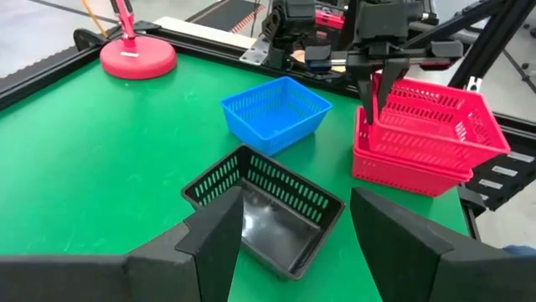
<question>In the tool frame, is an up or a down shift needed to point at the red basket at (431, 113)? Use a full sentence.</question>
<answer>To aim directly at the red basket at (431, 113), the end effector must shift, in its own frame, down.</answer>
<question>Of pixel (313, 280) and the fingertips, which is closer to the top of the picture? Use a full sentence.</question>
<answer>The fingertips are nearer the top of the picture than pixel (313, 280).</answer>
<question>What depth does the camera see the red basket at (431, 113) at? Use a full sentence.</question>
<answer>In camera coordinates, the red basket at (431, 113) has a depth of 425 mm.</answer>
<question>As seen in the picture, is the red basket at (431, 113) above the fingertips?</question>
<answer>Yes.</answer>
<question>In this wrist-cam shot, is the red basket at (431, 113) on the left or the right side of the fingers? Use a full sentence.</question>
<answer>Compared with the jaws, the red basket at (431, 113) is off to the right.</answer>
